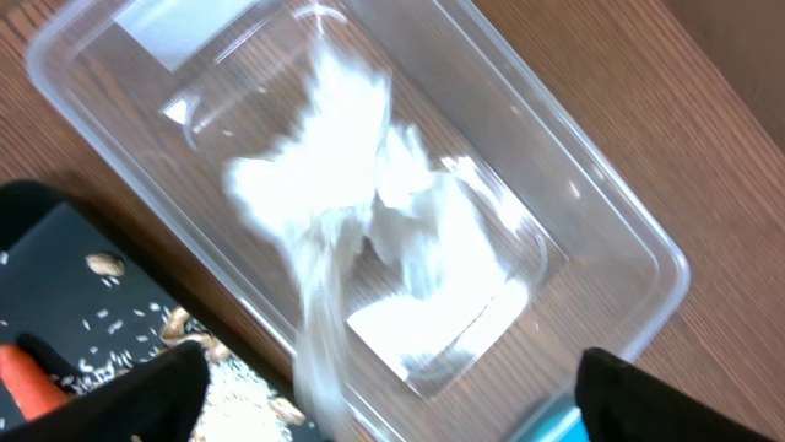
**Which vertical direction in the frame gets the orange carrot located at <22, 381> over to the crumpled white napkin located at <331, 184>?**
up

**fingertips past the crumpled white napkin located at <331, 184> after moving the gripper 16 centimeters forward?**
no

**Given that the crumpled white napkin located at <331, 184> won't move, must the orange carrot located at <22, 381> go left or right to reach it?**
right

